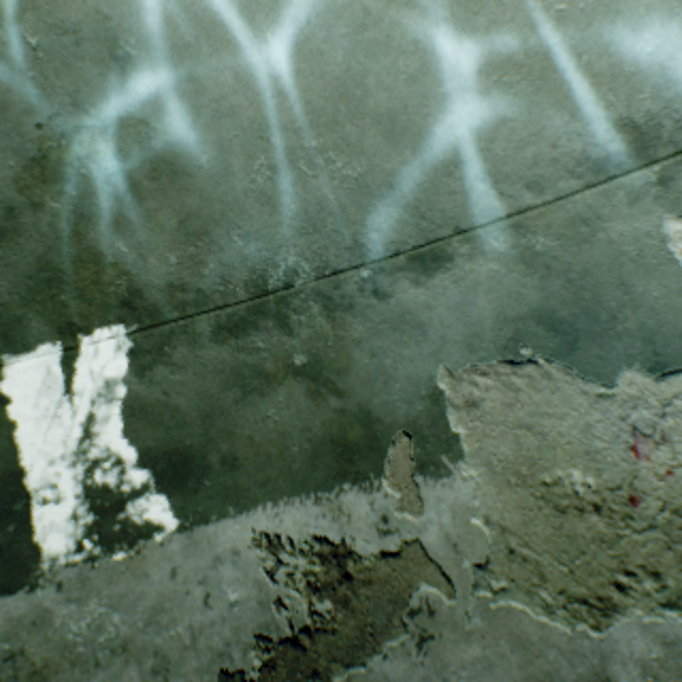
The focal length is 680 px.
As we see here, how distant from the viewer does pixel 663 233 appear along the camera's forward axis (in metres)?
2.58

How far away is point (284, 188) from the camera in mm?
2875

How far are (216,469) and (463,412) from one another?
1.11 metres

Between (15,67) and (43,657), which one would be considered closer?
(15,67)

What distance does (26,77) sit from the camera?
2518 millimetres

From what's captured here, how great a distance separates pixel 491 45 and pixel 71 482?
254 cm

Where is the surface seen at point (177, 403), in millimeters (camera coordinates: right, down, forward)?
(-749, 273, 3083)

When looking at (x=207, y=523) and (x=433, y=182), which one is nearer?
(x=433, y=182)

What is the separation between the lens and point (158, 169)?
2.82 metres

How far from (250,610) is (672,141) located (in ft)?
8.26

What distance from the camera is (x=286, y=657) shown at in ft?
10.1

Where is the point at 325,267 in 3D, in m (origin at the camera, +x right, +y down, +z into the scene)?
(-0.08, -0.33, 2.98)

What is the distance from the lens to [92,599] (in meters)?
3.04

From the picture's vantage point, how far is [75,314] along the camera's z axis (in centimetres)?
300

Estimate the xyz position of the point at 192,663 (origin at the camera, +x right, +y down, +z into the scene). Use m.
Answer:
(-0.66, 1.38, 3.07)

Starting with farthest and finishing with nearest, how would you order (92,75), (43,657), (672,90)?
1. (43,657)
2. (92,75)
3. (672,90)

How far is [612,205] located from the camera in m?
2.63

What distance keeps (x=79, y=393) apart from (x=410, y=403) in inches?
58.4

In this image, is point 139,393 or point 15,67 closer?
point 15,67

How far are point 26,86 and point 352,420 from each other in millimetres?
1948

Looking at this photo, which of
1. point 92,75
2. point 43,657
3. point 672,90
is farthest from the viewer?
point 43,657

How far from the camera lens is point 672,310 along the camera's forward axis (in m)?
2.62

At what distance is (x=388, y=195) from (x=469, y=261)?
1.42ft
